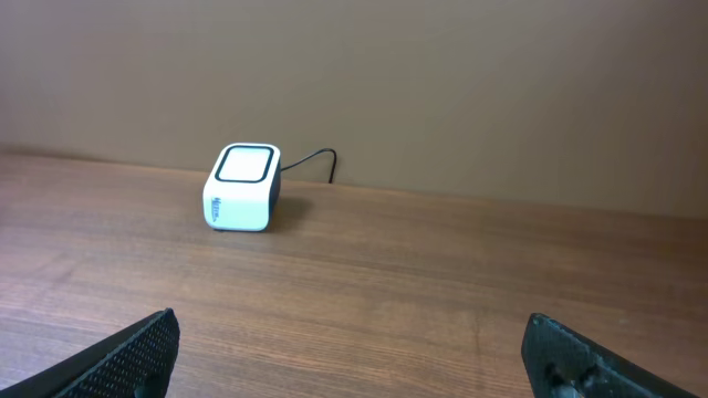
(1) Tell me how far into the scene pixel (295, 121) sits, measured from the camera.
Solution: approx. 0.611m
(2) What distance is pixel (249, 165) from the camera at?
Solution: approx. 0.508m
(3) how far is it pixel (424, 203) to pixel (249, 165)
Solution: approx. 0.281m
